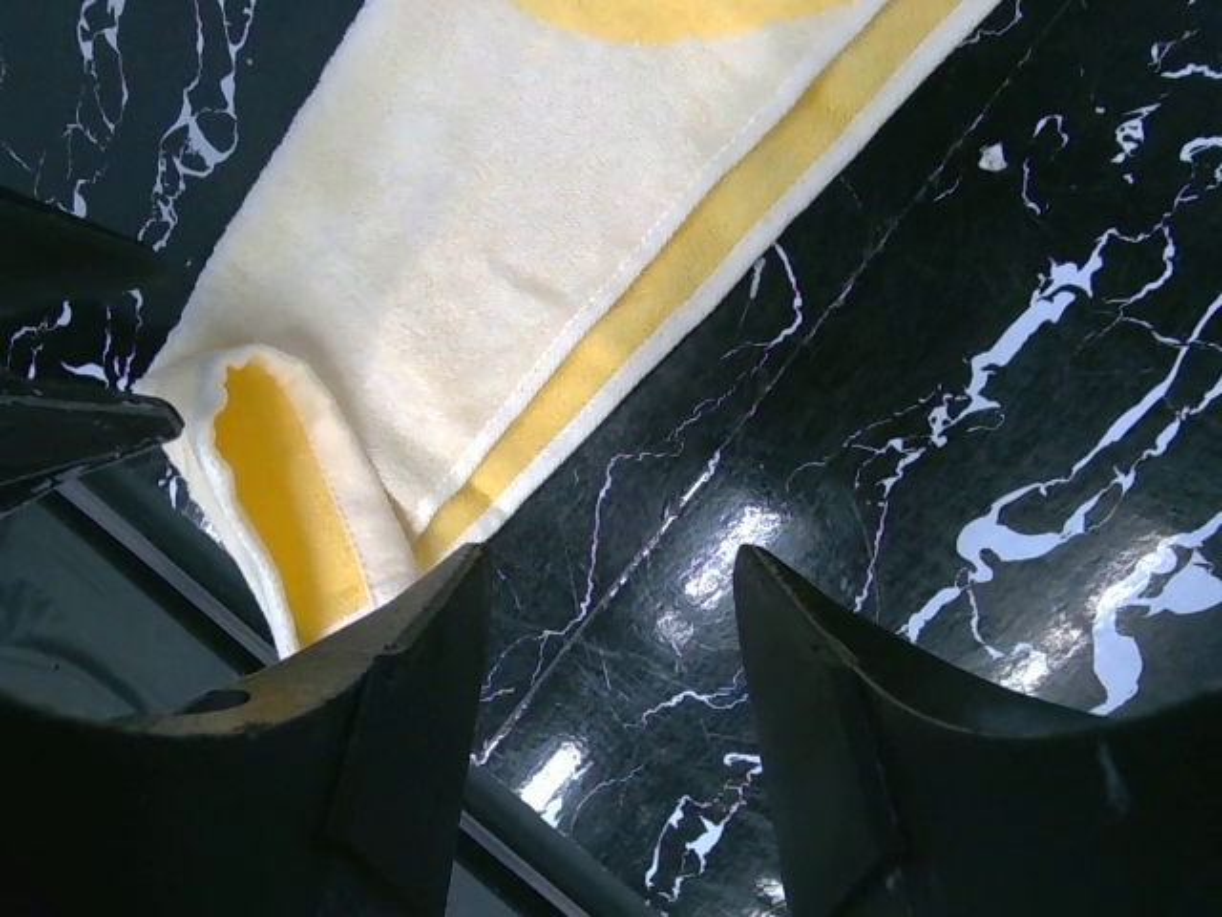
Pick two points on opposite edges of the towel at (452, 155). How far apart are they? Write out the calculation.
Actual span: about 13.5 cm
Opposite edges: (338, 48), (664, 353)
Span in the image = sqrt((664 - 338)^2 + (353 - 48)^2) = 446 px
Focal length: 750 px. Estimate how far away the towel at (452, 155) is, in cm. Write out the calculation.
Distance from the camera = focal length * actual span / span in the image = 750 * 13.5 / 446 = 22.7 cm
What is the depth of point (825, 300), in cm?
20.6
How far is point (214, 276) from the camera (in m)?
0.25
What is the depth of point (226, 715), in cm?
6.9
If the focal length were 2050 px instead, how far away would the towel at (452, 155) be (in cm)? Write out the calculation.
Distance from the camera = focal length * actual span / span in the image = 2050 * 13.5 / 446 = 62.1 cm
